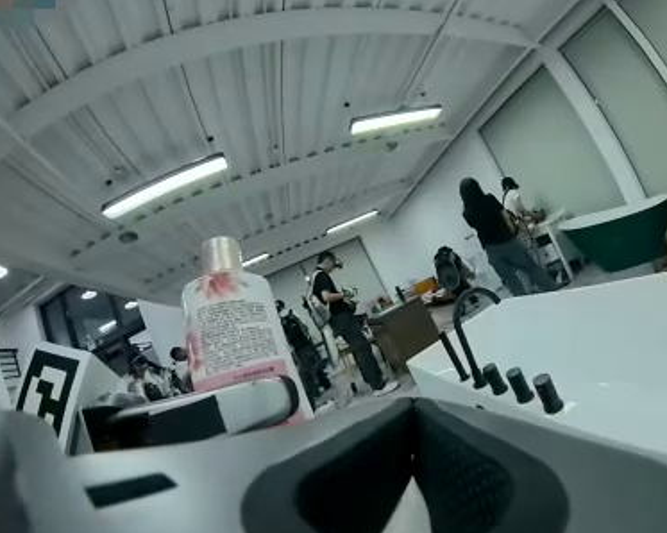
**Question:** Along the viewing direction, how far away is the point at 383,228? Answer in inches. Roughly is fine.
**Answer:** 227 inches.

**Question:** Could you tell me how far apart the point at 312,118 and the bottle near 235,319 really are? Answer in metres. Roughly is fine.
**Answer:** 3.12 metres.

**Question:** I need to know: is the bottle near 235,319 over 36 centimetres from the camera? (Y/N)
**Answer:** N.

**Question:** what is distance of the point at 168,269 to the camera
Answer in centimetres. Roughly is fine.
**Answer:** 476 centimetres.

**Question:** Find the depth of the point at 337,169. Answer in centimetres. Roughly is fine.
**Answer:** 413 centimetres.

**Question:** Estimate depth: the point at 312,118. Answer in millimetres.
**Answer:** 2824 millimetres.

